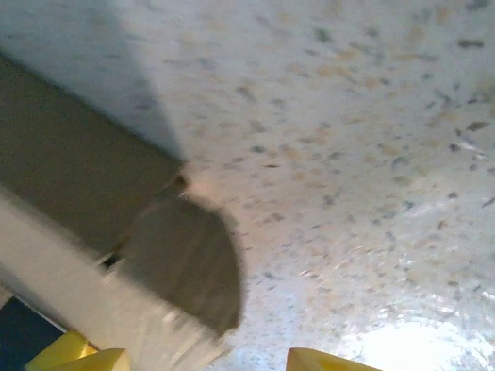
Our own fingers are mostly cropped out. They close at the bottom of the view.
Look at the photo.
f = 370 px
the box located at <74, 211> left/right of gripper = Left
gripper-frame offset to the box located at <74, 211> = 3.6 cm to the left, 3.2 cm up and 2.4 cm forward
